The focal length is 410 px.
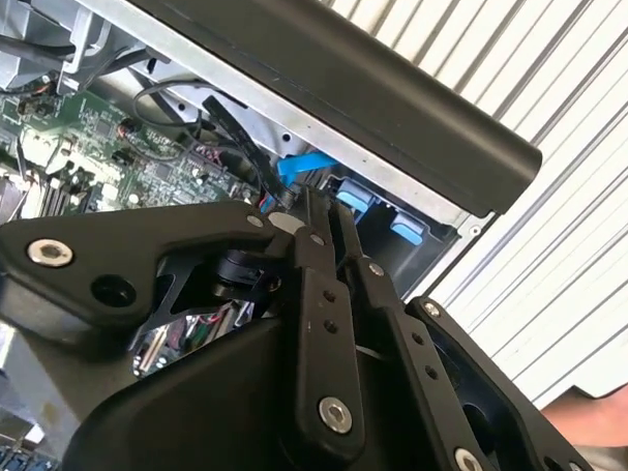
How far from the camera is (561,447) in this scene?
0.085 m

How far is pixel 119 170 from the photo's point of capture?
1.179 feet

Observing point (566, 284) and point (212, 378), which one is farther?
point (566, 284)

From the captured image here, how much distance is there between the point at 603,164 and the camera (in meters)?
0.323

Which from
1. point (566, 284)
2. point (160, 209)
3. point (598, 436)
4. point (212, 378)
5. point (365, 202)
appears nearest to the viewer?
point (212, 378)

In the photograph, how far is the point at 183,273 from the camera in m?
0.098

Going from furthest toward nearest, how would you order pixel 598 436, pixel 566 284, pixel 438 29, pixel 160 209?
pixel 598 436 > pixel 566 284 > pixel 438 29 > pixel 160 209

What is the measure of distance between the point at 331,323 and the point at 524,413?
4.7 cm

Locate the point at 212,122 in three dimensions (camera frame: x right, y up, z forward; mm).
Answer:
(-84, 93, 337)

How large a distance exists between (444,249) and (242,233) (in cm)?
12.8

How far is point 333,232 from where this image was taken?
0.153m

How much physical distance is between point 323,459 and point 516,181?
0.156 meters

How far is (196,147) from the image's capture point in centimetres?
33.9

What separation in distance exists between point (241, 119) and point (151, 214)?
0.571 feet

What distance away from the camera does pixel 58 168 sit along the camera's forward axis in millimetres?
365

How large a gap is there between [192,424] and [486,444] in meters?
0.069

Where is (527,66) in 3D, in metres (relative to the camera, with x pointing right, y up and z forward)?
(0.156, 0.124, 0.298)

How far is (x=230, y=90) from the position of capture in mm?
173

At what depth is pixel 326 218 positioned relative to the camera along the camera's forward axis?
5.92 inches

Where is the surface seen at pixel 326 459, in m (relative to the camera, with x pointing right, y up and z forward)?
(0.002, -0.033, 0.061)

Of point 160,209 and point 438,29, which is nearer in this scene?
point 160,209

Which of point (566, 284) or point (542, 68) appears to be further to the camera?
point (566, 284)

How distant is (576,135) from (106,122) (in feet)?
1.252
